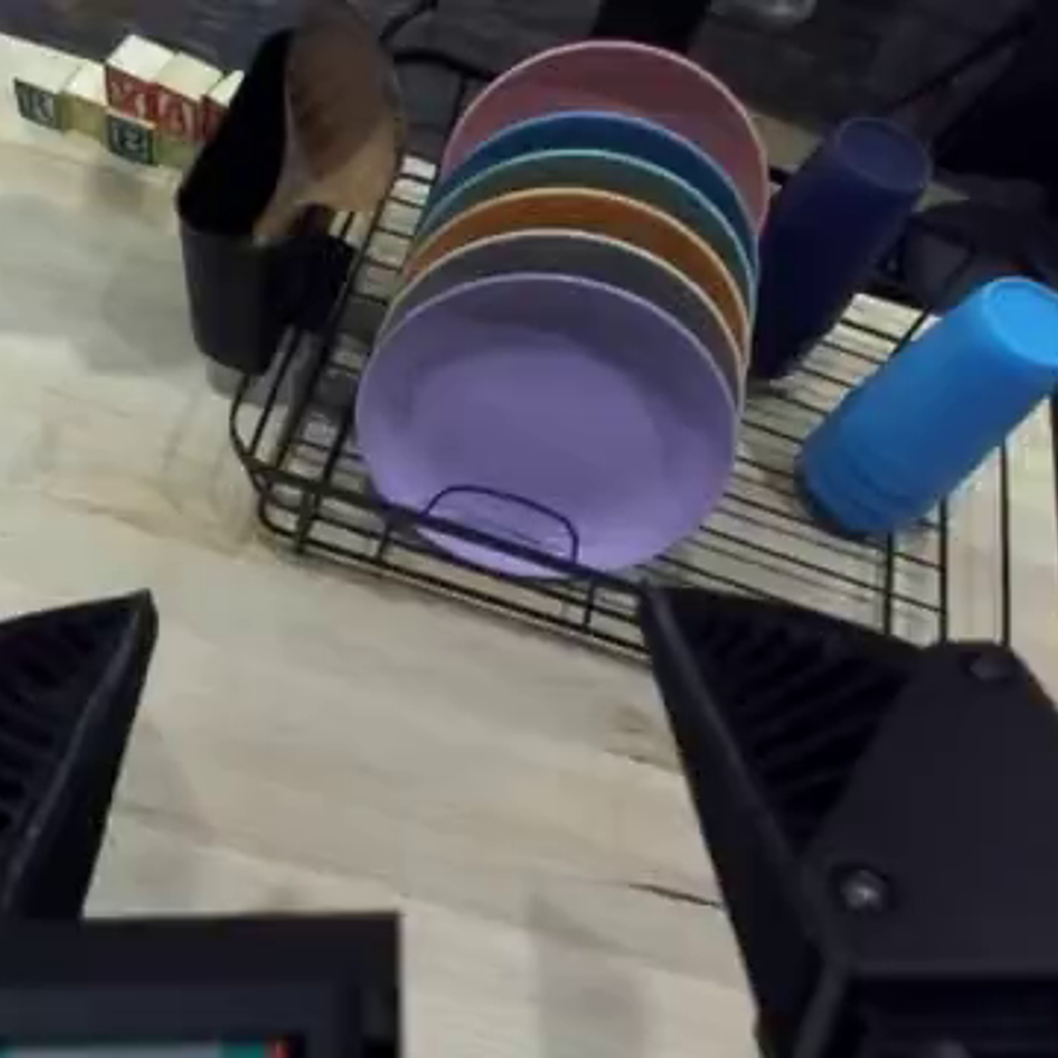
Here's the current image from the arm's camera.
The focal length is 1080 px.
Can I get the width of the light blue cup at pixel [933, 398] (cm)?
6.6 cm

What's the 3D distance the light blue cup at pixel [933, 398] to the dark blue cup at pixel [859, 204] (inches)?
4.0 in

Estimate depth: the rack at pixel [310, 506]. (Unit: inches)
21.3 in

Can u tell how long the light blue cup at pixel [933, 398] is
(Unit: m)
0.160 m

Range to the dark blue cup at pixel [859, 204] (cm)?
52.5 cm

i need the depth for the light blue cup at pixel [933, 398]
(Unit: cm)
51.5 cm

